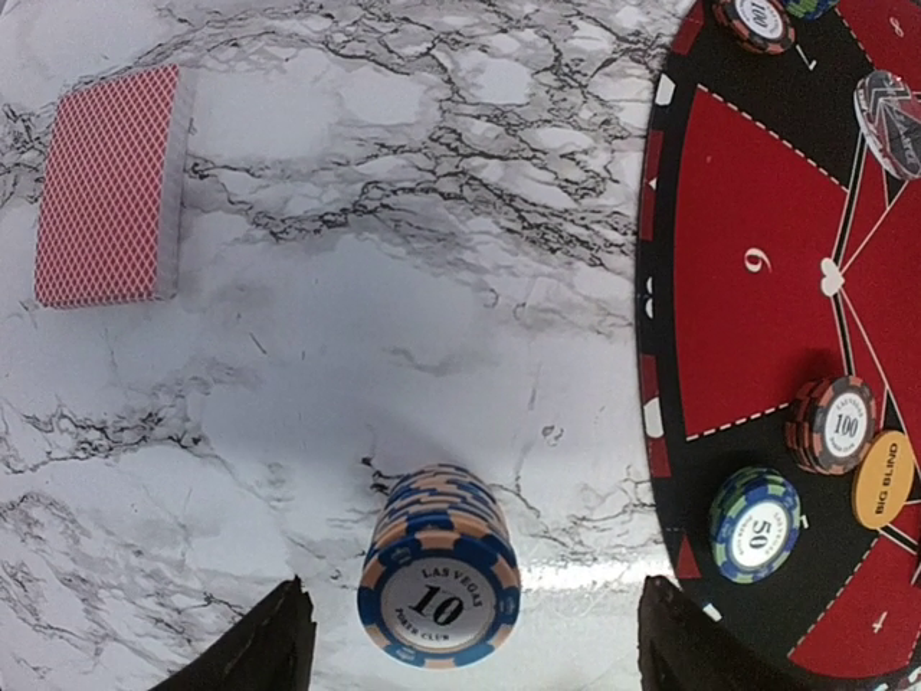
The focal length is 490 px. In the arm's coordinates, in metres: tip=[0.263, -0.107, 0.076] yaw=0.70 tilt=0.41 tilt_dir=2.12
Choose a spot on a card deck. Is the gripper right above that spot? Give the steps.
Card deck: pixel (108, 187)
Going straight down, the gripper lands at: (470, 578)
Error right in the image ≈ -0.128 m
Error up in the image ≈ 0.117 m
Image right, in the arm's axes = (cos(yaw), sin(yaw)) = (cos(0.70), sin(0.70)) = (0.765, 0.644)
Image up, in the arm's axes = (-sin(yaw), cos(yaw)) = (-0.644, 0.765)
Move = error right × image right + error up × image up = -0.128 × (0.765, 0.644) + 0.117 × (-0.644, 0.765) = (-0.173, 0.007) m
Goal = tip + move = (0.263, -0.107) + (-0.173, 0.007) = (0.090, -0.100) m
Distance to move = √((-0.173)² + 0.007²) = 0.173 m
Lined up (within 0.02 m)? 0.173 ≥ 0.02, so no
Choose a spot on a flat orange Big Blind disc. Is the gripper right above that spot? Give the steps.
Flat orange Big Blind disc: pixel (882, 480)
Going straight down, the gripper lands at: (470, 578)
Error right in the image ≈ 0.199 m
Error up in the image ≈ -0.012 m (measured parallel to the ground, though from here the point appears above the landing spot)
Image right, in the arm's axes = (cos(yaw), sin(yaw)) = (cos(0.70), sin(0.70)) = (0.765, 0.644)
Image up, in the arm's axes = (-sin(yaw), cos(yaw)) = (-0.644, 0.765)
Move = error right × image right + error up × image up = 0.199 × (0.765, 0.644) + (-0.012) × (-0.644, 0.765) = (0.160, 0.119) m
Goal = tip + move = (0.263, -0.107) + (0.160, 0.119) = (0.423, 0.012) m
Distance to move = √(0.160² + 0.119²) = 0.199 m
Lined up (within 0.02 m)? 0.199 ≥ 0.02, so no
